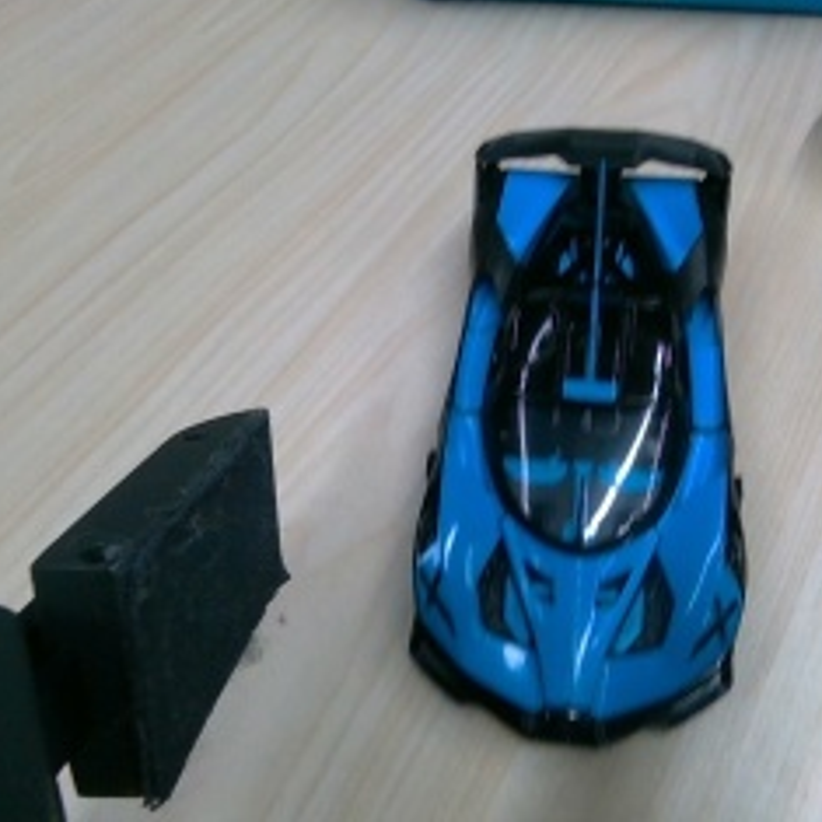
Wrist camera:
(1) Would you mind estimating how wide the car at pixel (575, 529) is? Use cm. Reply in plain English.
Solution: Approximately 6.3 centimeters.
(2) For this image, determine the depth of the car at pixel (575, 529). Use cm. Reply in plain English.
Solution: I'd say 15.4 centimeters.
